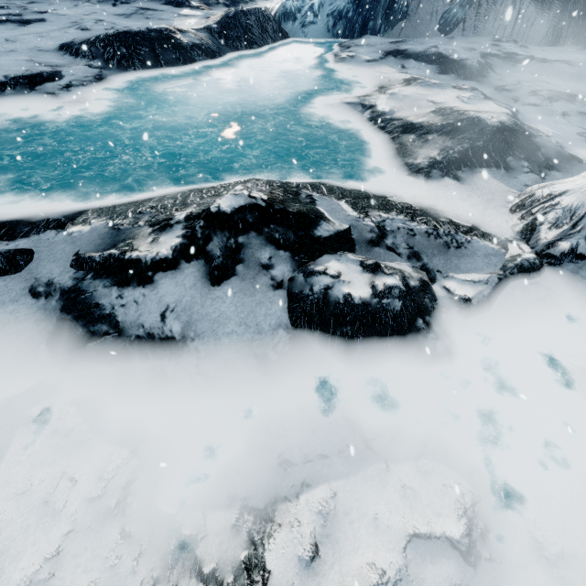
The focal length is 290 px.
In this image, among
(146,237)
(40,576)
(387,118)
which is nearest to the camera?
(40,576)

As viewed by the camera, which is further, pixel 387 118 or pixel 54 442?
pixel 387 118

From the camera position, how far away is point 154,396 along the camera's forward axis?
11.5 feet

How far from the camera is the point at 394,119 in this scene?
870 centimetres

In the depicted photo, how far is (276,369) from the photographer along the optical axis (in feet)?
12.3

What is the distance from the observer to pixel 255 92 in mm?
11242

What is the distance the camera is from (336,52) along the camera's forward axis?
1449cm

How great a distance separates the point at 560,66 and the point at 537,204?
46.0 ft

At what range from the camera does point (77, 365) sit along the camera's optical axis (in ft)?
12.0

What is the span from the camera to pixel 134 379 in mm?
3602

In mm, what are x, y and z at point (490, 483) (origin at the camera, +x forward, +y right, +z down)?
(3094, 2083, 2016)

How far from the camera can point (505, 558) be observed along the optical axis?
8.82ft

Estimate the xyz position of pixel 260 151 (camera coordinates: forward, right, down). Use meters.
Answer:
(7.95, -0.88, -3.84)

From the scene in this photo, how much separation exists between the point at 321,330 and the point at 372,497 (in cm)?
189

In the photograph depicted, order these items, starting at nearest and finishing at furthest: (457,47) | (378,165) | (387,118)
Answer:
(378,165) → (387,118) → (457,47)

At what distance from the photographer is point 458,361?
4004mm

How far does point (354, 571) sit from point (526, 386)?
315 centimetres

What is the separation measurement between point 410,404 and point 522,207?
16.0 ft

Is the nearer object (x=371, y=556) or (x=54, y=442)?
(x=371, y=556)

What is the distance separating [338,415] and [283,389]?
2.38 ft

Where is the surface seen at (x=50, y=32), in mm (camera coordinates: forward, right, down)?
(13305, -10997, -11829)

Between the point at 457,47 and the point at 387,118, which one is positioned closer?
the point at 387,118

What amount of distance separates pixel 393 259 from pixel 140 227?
404 centimetres
